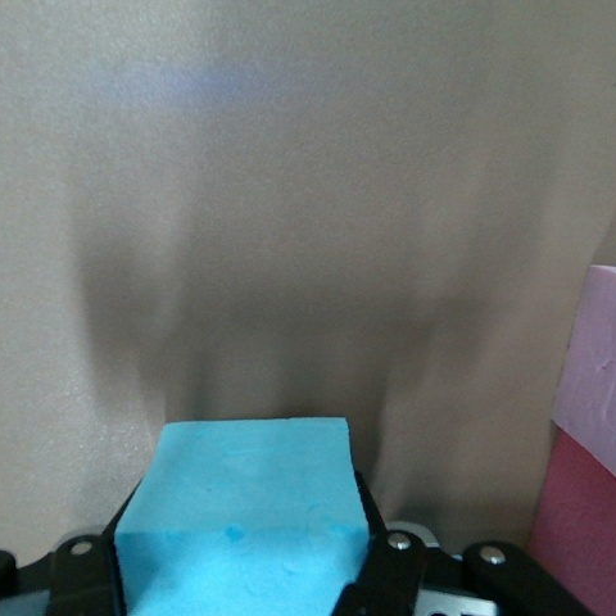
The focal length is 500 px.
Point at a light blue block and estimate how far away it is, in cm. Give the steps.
Position in the image: (241, 522)
Opposite edges: (123, 517), (365, 517)
Size in pixels = 365 - 123 = 242 px
Physical size ≈ 5.6 cm
Depth = focal length × physical size / size in pixels = 500 × 5.6 / 242 = 11.6 cm
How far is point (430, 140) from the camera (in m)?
0.151
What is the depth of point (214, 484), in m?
0.129
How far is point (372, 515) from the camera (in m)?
0.125
